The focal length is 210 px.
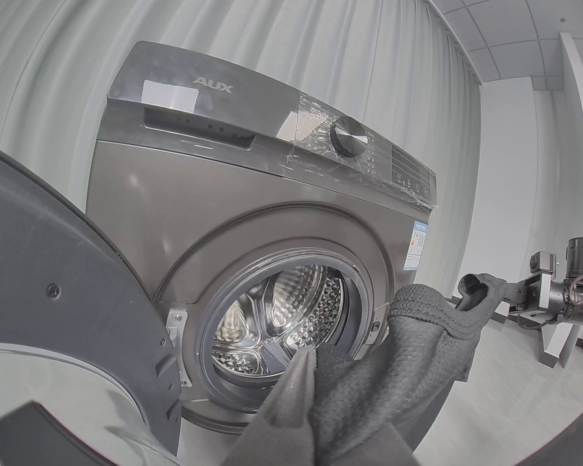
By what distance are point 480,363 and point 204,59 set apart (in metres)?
1.789

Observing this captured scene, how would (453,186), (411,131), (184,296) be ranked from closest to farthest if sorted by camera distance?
1. (184,296)
2. (411,131)
3. (453,186)

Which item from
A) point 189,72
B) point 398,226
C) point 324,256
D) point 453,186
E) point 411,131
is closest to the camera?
point 189,72

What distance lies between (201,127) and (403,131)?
127.7cm

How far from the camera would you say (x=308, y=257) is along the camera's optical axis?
29.6cm

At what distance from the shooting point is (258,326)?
2.033ft

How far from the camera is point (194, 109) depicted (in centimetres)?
18.8

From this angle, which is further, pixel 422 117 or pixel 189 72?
pixel 422 117

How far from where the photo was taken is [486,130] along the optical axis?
1.727m

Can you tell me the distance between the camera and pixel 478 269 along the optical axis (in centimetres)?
176.9

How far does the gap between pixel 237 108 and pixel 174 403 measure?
13.97 inches

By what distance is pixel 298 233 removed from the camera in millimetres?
291

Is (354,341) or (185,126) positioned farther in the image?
(354,341)

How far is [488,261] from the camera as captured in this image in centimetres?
168.7

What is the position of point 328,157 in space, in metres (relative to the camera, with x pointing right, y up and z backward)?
(0.048, 0.101, -0.265)

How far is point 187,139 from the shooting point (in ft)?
0.659

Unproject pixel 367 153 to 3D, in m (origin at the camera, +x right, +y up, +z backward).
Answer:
(0.117, 0.126, -0.301)

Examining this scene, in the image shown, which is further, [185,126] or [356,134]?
[356,134]

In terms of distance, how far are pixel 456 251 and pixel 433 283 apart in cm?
52.9

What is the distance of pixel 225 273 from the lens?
257mm

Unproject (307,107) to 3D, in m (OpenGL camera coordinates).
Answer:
(0.018, 0.166, -0.250)

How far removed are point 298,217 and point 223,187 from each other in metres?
0.107

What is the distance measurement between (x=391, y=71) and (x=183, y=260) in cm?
144.1
